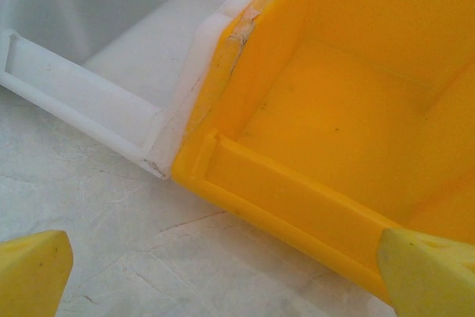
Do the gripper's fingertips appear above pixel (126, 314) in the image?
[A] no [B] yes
B
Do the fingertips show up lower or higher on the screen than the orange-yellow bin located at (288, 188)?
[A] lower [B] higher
A
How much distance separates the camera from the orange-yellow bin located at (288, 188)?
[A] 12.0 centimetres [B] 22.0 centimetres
A
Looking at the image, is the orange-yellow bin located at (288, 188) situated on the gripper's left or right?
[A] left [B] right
B
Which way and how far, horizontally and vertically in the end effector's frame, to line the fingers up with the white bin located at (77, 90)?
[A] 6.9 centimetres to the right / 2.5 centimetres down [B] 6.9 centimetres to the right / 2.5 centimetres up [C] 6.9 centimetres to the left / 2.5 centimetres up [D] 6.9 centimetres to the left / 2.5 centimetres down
C
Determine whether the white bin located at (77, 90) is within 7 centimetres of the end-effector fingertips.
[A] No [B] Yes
A
